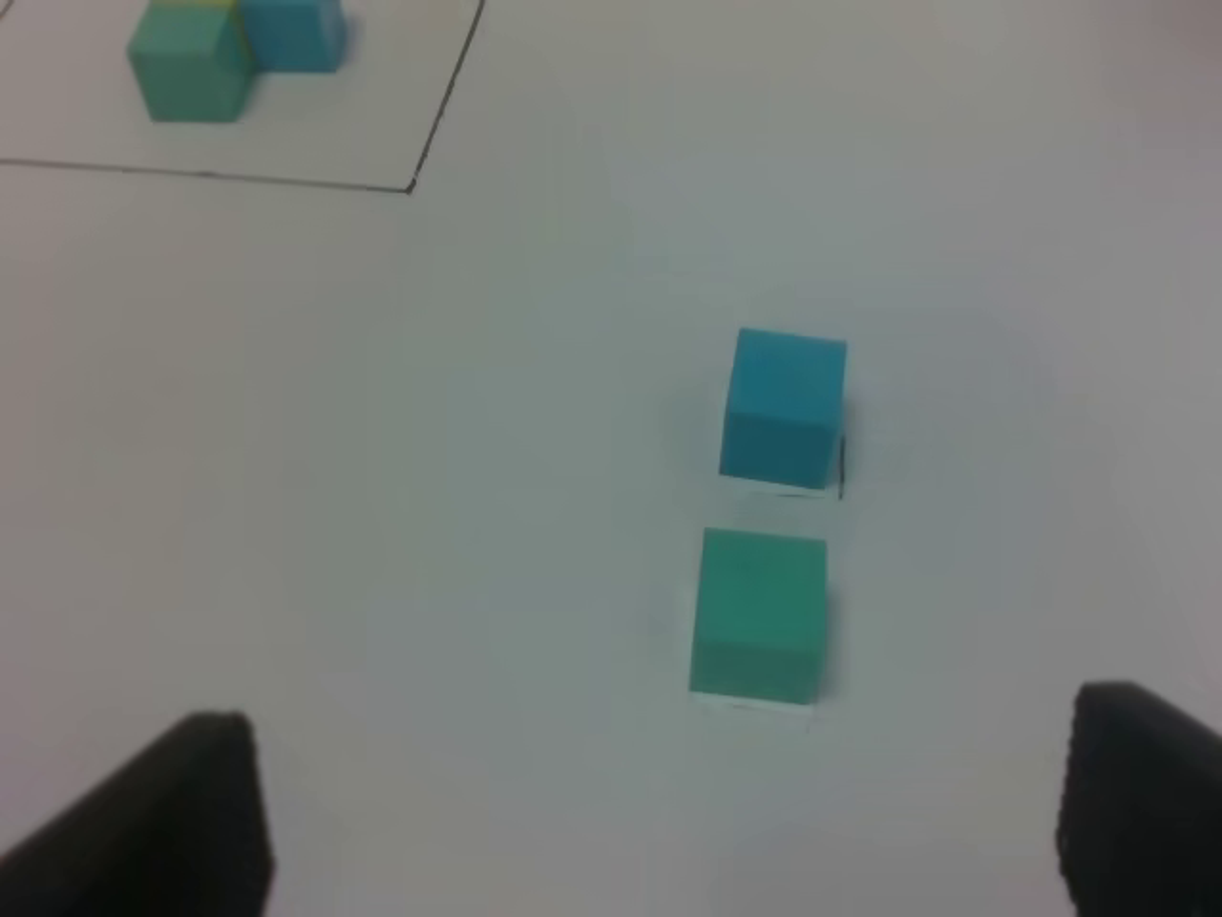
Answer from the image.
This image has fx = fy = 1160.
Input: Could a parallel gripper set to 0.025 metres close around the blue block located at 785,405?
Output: no
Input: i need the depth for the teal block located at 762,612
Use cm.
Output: 36.1 centimetres
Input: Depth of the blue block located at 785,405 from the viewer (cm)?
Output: 41.2 centimetres
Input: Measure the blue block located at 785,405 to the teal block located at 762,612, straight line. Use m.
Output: 0.085 metres
